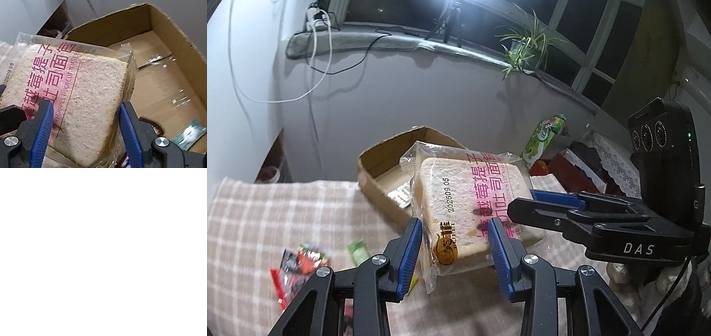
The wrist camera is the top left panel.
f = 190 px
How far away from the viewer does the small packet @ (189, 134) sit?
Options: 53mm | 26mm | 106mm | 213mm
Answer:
213mm
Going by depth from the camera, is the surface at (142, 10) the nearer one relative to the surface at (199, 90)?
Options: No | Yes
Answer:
No
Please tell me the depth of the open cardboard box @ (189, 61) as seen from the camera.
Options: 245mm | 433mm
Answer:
245mm
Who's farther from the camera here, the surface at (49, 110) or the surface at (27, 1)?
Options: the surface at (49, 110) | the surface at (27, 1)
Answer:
the surface at (27, 1)
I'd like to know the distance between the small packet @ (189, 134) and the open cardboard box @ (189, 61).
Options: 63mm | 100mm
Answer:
100mm
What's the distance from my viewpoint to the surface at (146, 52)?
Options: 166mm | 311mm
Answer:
311mm
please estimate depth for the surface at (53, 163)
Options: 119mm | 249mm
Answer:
249mm
